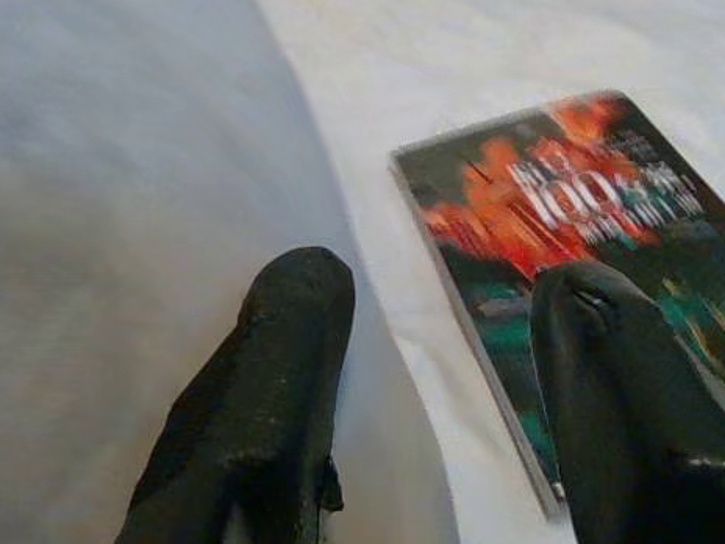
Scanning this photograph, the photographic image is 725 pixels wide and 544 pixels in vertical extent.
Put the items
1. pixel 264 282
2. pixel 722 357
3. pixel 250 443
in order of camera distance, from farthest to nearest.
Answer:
pixel 722 357 → pixel 264 282 → pixel 250 443

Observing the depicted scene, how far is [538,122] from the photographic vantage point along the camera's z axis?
0.383m

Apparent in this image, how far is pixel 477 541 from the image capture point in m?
0.243

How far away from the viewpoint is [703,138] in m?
0.385

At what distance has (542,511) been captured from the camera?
0.816 ft

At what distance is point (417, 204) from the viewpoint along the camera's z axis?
13.86 inches

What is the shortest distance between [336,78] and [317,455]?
16.22 inches

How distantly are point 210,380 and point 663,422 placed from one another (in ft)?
0.155

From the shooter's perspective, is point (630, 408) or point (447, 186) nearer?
point (630, 408)

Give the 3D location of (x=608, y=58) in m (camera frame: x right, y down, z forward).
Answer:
(0.179, -0.154, 0.447)

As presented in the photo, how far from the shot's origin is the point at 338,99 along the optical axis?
434 mm

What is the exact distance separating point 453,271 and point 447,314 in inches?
0.94

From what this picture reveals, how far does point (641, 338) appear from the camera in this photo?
0.071 meters

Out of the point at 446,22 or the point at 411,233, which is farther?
the point at 446,22

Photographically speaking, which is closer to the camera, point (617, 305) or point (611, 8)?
point (617, 305)

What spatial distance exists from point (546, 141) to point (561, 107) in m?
0.035

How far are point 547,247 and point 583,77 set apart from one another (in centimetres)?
17.9

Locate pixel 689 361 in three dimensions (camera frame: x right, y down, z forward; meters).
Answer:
(0.036, 0.010, 0.068)

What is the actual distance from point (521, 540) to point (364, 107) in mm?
286

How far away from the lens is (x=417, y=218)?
1.147 ft

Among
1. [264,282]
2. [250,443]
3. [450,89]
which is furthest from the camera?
[450,89]

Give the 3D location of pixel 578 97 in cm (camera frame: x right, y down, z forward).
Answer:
(14.6, -11.7, 41.8)

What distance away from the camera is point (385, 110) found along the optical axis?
16.65 inches
